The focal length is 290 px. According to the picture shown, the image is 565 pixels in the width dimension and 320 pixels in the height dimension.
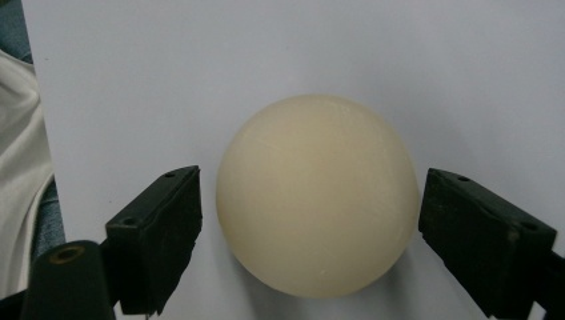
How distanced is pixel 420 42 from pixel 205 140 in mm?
110

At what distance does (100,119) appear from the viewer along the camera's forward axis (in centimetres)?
13.5

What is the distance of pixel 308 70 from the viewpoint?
0.443 ft

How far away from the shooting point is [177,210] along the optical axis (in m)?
0.072

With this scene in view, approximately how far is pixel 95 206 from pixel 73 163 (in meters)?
0.023

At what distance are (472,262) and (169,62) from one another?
14.2cm

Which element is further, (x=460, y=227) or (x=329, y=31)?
(x=329, y=31)

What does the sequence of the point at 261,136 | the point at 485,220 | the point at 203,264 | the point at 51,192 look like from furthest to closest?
1. the point at 51,192
2. the point at 203,264
3. the point at 261,136
4. the point at 485,220

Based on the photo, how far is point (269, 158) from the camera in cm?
9.3

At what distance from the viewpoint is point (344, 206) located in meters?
0.088

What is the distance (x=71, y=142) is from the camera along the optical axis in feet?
0.436

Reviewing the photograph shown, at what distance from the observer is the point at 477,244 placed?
0.225ft

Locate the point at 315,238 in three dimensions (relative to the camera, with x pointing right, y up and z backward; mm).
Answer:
(10, -24, -87)

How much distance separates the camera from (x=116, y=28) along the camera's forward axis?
5.72 inches

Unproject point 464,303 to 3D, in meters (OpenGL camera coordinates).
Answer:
(0.069, -0.054, -0.109)

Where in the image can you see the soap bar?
(319, 195)

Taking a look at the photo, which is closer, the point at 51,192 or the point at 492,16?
the point at 492,16

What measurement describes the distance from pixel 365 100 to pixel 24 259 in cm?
25.4
